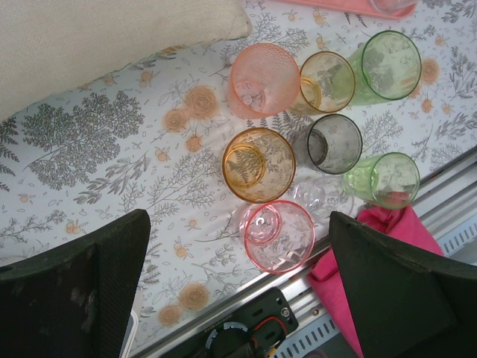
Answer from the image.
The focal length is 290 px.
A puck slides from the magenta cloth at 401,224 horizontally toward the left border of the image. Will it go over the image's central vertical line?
Yes
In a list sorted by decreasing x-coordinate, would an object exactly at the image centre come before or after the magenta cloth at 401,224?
After
